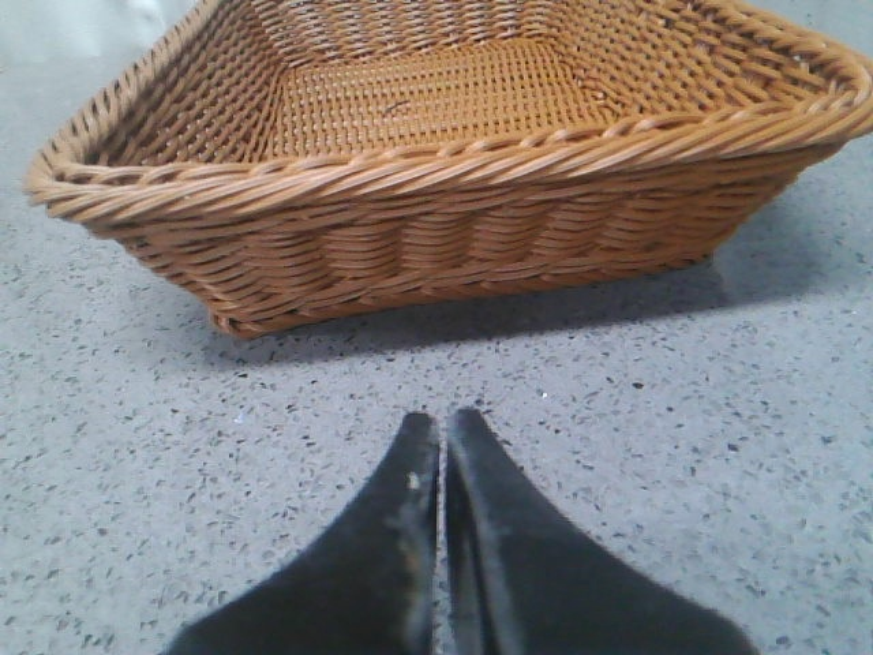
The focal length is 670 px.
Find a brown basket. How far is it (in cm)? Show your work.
Location: (438, 234)
Endpoints: (30, 169), (805, 169)
Size in the image = 805 − 30 = 775 px
True size ≈ 20.9 cm
Depth = focal length × true size ÷ size in the image = 670 × 20.9 ÷ 775 = 18.1 cm
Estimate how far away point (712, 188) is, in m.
0.188
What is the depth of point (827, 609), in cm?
13.7
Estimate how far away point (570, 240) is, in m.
0.202
